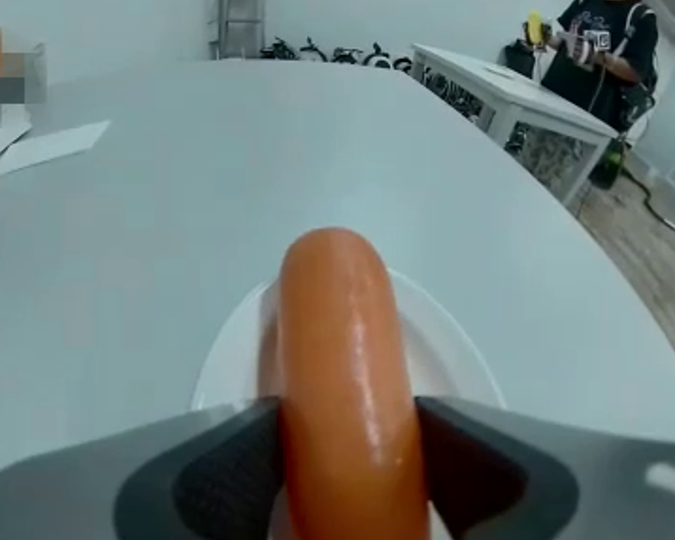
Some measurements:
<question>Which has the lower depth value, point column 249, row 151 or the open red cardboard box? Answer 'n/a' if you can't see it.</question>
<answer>n/a</answer>
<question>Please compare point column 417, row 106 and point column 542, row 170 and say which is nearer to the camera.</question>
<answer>point column 417, row 106</answer>
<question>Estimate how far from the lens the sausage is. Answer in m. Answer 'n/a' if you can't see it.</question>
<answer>0.077 m</answer>
